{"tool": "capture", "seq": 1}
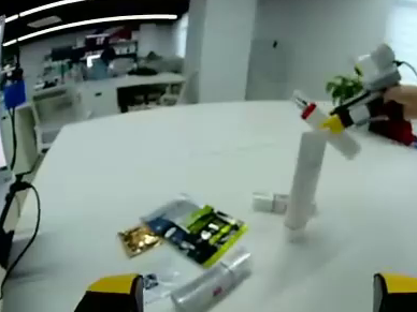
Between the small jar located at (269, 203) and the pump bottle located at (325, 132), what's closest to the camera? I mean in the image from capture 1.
Looks like the pump bottle.
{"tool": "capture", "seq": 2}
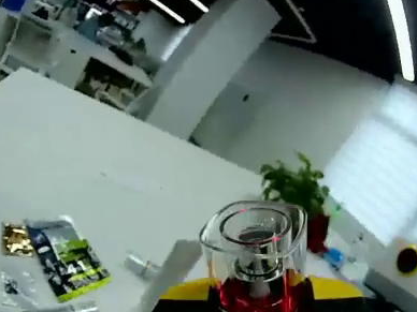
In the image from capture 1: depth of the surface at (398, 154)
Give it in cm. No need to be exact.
Approximately 69 cm.
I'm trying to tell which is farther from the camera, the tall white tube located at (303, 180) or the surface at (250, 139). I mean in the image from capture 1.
The surface at (250, 139) is further away.
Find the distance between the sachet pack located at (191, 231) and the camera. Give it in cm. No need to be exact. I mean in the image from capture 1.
Somewhere near 37 cm.
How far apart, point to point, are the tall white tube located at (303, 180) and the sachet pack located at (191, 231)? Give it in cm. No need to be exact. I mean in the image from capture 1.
20 cm or so.
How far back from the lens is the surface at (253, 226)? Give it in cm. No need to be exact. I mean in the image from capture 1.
Its depth is about 38 cm.
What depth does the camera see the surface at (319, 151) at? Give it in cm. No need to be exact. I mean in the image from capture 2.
Maybe 253 cm.
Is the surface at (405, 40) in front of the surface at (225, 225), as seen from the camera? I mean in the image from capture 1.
no
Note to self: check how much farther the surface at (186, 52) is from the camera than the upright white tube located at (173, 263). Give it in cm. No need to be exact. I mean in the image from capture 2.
256 cm, approximately.
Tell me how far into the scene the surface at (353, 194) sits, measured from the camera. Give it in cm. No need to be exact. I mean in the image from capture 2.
Somewhere near 209 cm.
